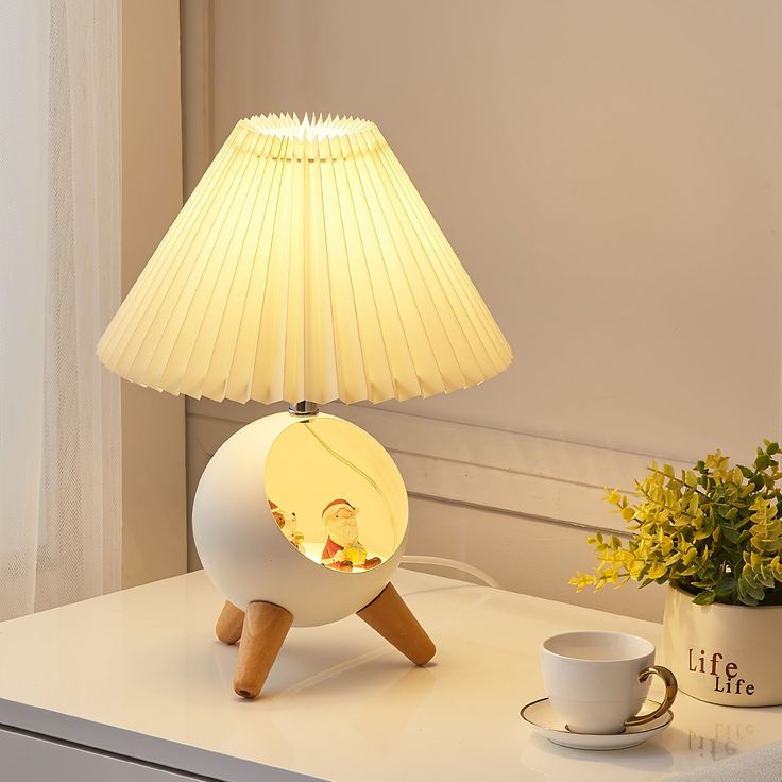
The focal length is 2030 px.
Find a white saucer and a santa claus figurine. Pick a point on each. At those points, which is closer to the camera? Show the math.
White saucer: at (590, 740), depth: about 148.4 cm
Santa claus figurine: at (343, 539), depth: about 166.2 cm
Comparison: 148.4 < 166.2
Closer to the camera: white saucer
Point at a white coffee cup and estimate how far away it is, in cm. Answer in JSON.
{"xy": [601, 680], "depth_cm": 148.1}
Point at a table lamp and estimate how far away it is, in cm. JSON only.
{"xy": [302, 336], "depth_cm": 155.3}
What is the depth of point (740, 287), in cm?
179.2
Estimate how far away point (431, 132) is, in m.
1.990
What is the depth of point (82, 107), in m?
1.997
